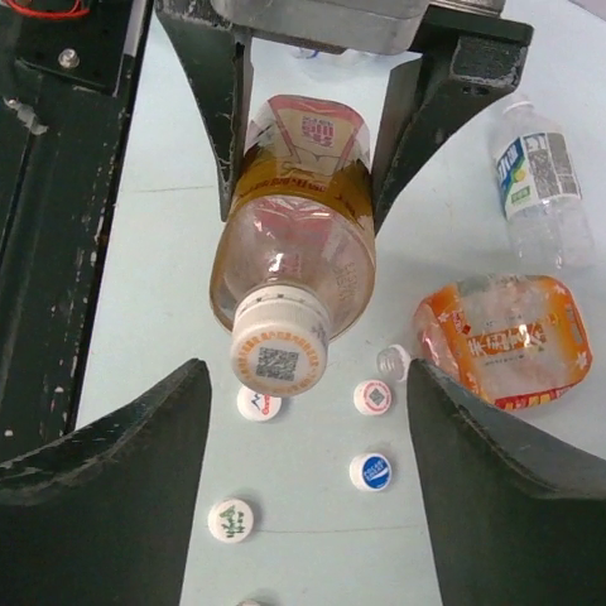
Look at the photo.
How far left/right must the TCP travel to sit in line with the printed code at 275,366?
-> left by 0.9 cm
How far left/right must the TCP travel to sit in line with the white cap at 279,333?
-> left by 0.8 cm
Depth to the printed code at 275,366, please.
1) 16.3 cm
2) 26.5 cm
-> 1)
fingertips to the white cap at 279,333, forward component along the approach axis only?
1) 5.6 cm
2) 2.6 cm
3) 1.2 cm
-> 3)
